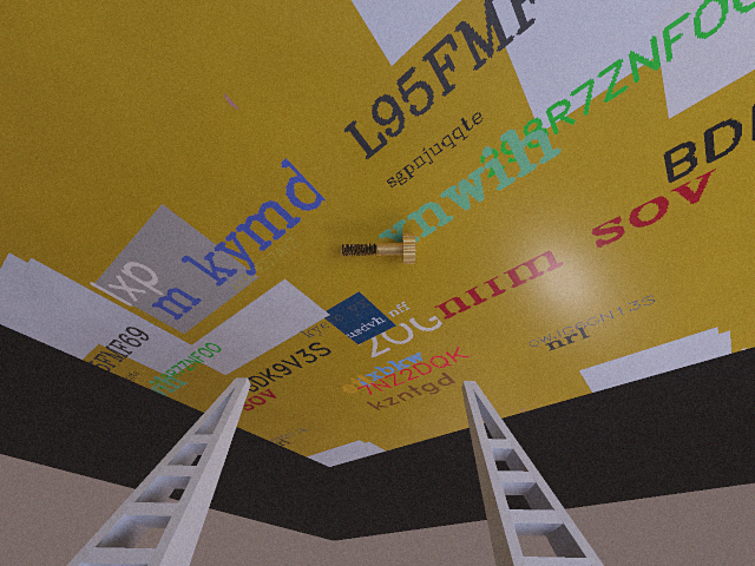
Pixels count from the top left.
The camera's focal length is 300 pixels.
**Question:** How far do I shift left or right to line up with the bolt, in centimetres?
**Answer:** right by 1.2

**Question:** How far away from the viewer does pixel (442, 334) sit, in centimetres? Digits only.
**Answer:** 24.8

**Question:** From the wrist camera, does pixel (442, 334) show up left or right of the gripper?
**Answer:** right

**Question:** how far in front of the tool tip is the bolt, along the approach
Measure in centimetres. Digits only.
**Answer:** 8.7

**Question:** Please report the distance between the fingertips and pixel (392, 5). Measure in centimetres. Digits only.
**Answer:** 15.1

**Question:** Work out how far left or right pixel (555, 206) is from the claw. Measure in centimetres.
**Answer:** right by 11.0

